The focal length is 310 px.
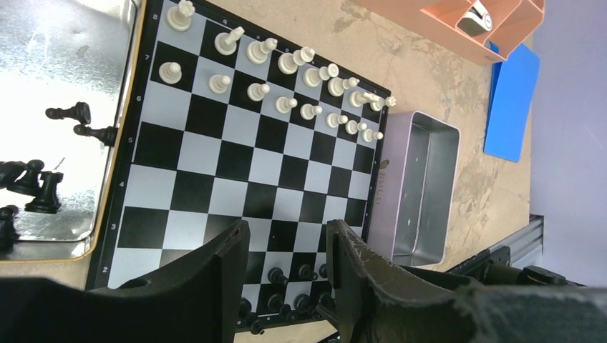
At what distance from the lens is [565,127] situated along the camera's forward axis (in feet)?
2.25

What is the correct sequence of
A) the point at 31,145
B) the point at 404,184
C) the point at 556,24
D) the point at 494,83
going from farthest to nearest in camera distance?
1. the point at 556,24
2. the point at 494,83
3. the point at 404,184
4. the point at 31,145

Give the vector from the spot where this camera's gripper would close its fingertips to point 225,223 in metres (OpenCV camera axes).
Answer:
(-0.066, 0.018, 0.124)

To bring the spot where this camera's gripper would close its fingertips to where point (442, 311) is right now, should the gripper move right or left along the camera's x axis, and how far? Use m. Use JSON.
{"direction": "right", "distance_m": 0.025}

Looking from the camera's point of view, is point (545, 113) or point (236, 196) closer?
point (236, 196)

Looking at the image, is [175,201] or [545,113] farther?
[545,113]

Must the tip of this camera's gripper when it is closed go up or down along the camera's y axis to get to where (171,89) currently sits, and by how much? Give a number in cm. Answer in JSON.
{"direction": "up", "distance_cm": 9.1}

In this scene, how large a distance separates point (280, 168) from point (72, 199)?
165 mm

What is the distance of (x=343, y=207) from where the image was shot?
353 mm

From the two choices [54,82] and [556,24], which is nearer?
[54,82]

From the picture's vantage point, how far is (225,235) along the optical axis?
4.59 inches

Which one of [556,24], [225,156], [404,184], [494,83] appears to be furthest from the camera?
[556,24]

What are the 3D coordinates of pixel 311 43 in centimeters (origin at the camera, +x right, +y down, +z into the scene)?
(0.4, -14.2, 33.3)

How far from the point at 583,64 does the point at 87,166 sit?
0.88 metres

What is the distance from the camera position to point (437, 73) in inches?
18.51

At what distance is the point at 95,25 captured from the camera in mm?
219

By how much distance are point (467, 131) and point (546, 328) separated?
568 mm

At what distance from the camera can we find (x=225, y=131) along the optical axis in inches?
10.49

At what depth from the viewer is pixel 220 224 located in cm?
26.9

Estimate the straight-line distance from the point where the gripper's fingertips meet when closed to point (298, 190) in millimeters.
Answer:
166

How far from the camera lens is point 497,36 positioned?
1.654 feet

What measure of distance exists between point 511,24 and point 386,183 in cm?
35.4

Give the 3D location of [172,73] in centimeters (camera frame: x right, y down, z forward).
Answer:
(-10.0, -7.5, 22.6)

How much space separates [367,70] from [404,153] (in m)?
0.11

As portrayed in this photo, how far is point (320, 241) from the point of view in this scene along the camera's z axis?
335 mm

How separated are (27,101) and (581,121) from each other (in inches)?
35.66

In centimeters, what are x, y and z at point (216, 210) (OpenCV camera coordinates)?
(-7.9, 3.1, 26.7)
